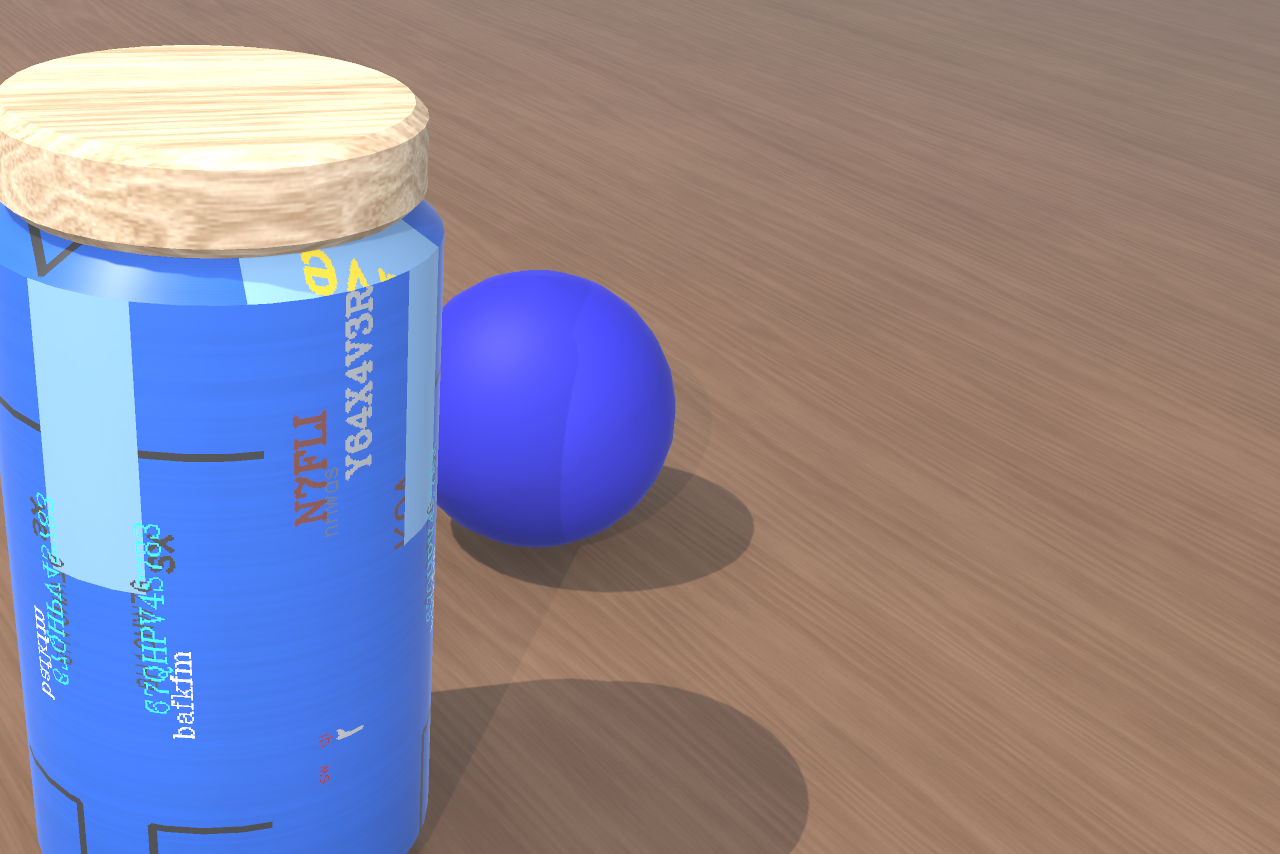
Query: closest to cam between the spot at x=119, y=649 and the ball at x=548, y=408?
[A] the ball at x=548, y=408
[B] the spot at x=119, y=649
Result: [B]
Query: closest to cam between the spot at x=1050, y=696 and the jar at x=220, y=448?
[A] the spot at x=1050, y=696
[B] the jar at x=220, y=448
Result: [B]
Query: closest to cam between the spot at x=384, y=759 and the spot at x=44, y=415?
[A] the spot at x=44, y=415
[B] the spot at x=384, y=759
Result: [A]
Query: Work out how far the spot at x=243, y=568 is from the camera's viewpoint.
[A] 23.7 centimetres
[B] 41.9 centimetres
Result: [A]
